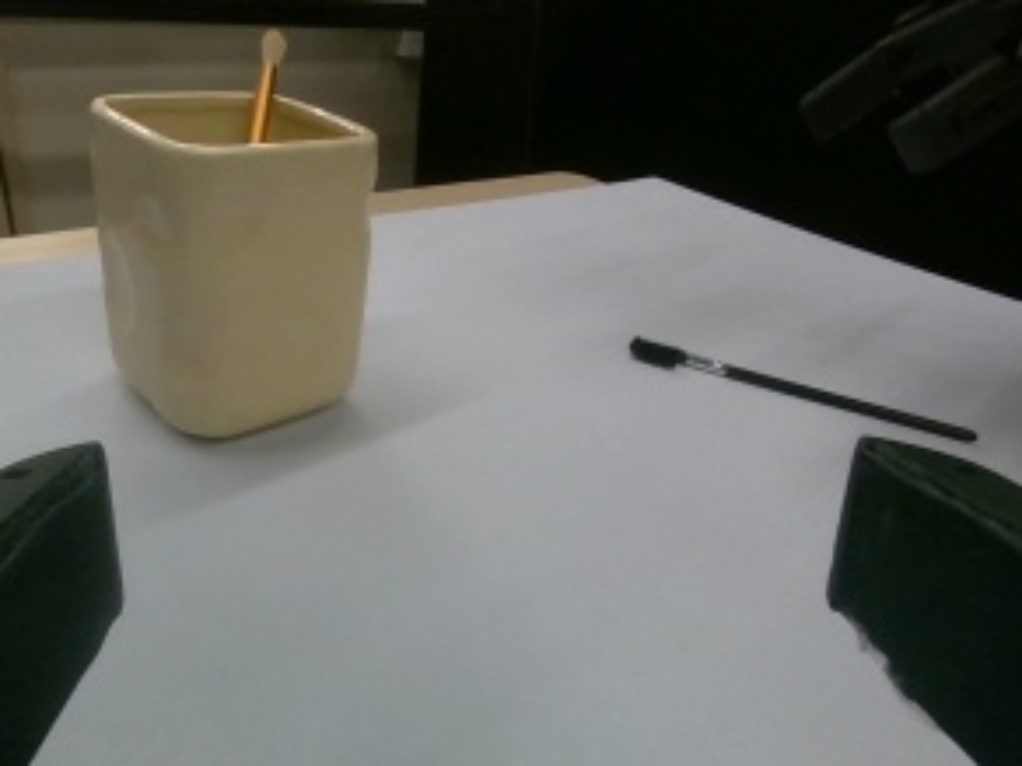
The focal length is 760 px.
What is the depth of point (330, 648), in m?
0.213
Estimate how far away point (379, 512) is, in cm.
26.6
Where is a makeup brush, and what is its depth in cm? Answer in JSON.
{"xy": [271, 43], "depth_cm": 30.0}
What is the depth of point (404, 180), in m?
2.026
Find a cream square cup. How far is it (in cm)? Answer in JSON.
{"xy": [232, 218], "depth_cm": 23.8}
